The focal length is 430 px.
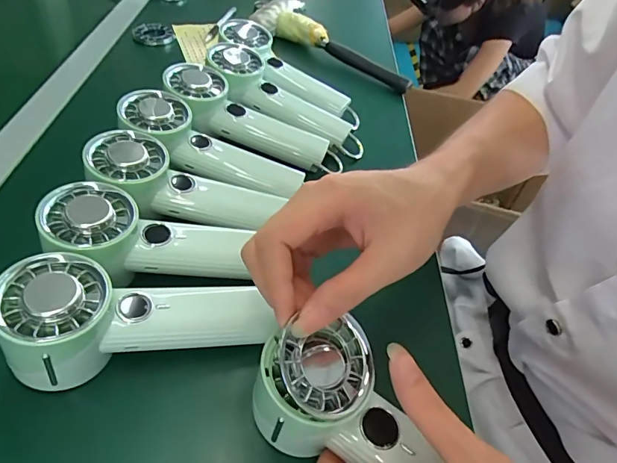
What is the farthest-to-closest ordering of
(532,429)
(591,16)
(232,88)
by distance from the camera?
(232,88)
(532,429)
(591,16)

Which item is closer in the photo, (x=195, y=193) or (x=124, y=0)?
(x=195, y=193)

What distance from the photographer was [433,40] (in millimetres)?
1566

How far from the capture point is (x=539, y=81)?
0.381 meters

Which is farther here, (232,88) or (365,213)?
(232,88)

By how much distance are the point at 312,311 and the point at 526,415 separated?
27.7 cm

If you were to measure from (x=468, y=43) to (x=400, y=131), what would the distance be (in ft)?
3.458

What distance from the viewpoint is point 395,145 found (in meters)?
0.584

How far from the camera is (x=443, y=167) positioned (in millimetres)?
273

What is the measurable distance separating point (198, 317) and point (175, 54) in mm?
455

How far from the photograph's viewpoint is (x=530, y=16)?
140.9cm

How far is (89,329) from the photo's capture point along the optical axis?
0.773 ft

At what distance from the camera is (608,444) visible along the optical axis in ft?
1.034

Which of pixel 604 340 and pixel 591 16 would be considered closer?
pixel 604 340

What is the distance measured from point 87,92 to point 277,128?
0.797 ft

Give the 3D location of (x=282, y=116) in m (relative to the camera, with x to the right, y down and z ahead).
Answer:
(-0.029, -0.125, 0.460)

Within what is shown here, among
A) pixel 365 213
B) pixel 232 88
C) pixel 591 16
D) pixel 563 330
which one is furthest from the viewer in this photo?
pixel 232 88

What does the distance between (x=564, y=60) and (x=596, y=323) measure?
0.207 m

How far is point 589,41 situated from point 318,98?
0.253m

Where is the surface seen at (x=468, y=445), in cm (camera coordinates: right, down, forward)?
(7.5, 10.1, 20.7)

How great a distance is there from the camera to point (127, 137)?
0.344m

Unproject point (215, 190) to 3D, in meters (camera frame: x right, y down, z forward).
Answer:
(-0.080, -0.036, 0.363)

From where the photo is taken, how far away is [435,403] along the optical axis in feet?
0.726
